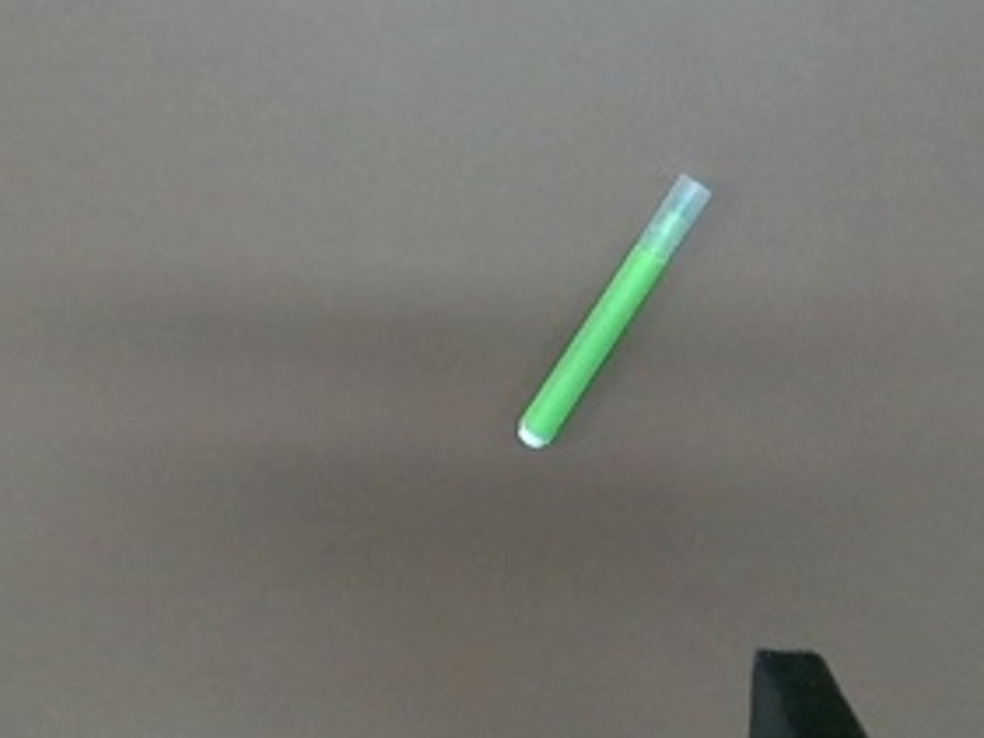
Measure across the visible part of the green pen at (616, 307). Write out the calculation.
True size ≈ 13.2 cm
Opposite edges: (526, 445), (698, 182)
Size in pixels = √((698 − 526)² + (445 − 182)²) = 314 px
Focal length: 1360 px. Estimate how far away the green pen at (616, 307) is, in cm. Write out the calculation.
Distance from the camera = focal length × true size ÷ size in pixels = 1360 × 13.2 ÷ 314 = 57.2 cm
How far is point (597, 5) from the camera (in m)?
0.56
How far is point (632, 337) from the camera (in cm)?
57.3
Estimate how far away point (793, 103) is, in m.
0.56
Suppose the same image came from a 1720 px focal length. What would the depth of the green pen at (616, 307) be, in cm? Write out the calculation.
Distance from the camera = focal length × true size ÷ size in pixels = 1720 × 13.2 ÷ 314 = 72.3 cm
